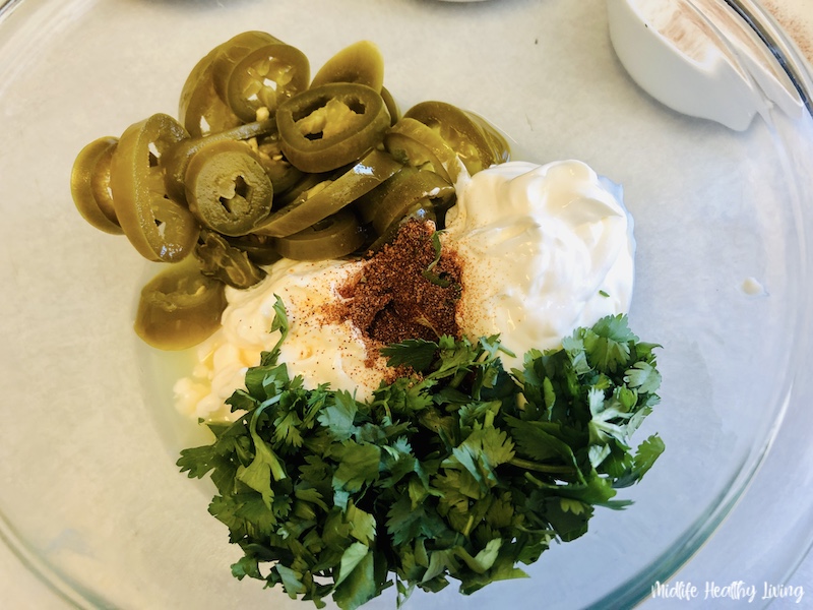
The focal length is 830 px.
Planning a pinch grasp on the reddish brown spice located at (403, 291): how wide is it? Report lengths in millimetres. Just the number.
31
